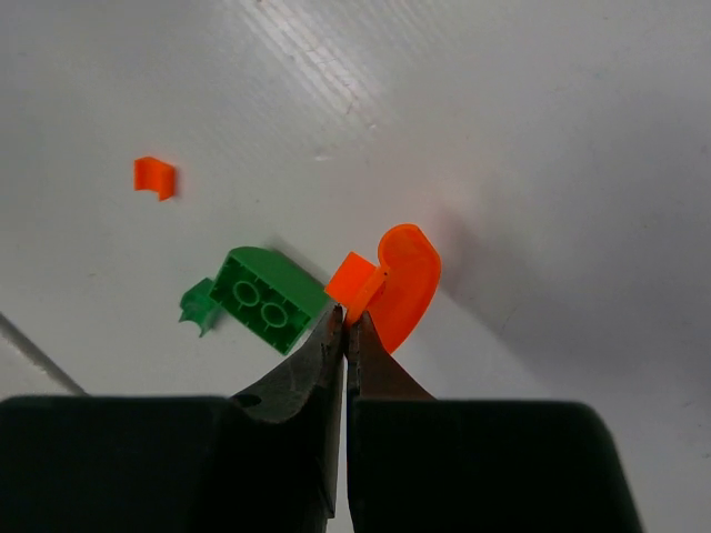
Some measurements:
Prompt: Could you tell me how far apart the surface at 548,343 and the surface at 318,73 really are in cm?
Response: A string stretched from the surface at 548,343 to the surface at 318,73 would measure 14.4 centimetres.

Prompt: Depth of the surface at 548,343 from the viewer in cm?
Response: The camera is separated from the surface at 548,343 by 18.4 centimetres.

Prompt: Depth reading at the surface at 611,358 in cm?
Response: The surface at 611,358 sits 17.8 centimetres from the camera.

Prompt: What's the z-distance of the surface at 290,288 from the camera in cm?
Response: From the viewpoint of this photo, the surface at 290,288 is 19.4 centimetres away.

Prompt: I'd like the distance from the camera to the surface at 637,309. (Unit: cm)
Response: The camera is separated from the surface at 637,309 by 16.6 centimetres.

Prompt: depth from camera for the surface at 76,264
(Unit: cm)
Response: The surface at 76,264 is at a depth of 26.4 centimetres.

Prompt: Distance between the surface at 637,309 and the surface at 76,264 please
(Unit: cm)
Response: In the real scene, the surface at 637,309 and the surface at 76,264 are separated by 29.7 centimetres, point to point.

